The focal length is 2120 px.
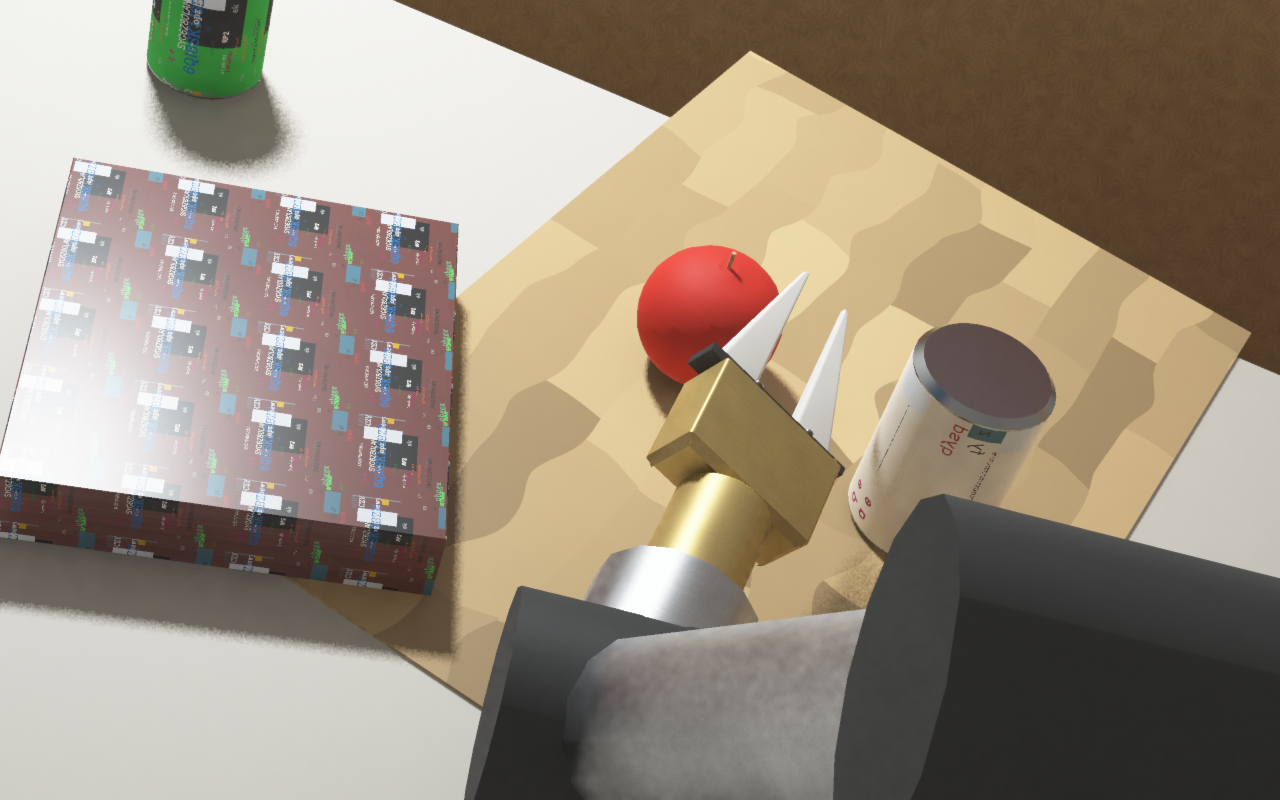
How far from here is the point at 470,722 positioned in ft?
3.109

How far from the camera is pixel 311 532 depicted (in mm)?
956

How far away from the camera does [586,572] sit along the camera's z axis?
1.026 metres

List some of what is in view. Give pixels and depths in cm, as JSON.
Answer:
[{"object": "box", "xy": [237, 382], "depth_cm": 100.0}]

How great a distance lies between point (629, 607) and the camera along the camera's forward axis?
2.826 feet

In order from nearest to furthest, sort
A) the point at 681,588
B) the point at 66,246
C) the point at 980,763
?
1. the point at 980,763
2. the point at 681,588
3. the point at 66,246

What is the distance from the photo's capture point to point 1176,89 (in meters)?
1.528

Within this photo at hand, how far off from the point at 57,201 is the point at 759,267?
372 millimetres

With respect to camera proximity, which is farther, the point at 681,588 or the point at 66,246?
the point at 66,246

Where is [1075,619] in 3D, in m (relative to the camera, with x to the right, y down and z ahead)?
(0.102, 0.051, 0.494)

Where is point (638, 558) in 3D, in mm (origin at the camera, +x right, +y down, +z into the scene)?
(-1, 66, 883)

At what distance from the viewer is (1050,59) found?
5.073ft

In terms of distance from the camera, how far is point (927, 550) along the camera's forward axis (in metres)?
0.529

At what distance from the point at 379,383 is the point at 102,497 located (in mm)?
151

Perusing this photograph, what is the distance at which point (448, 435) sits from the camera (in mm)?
1011

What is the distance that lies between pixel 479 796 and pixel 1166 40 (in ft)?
2.994

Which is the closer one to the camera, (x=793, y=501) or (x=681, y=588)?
(x=681, y=588)

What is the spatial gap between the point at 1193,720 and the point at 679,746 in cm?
24.0
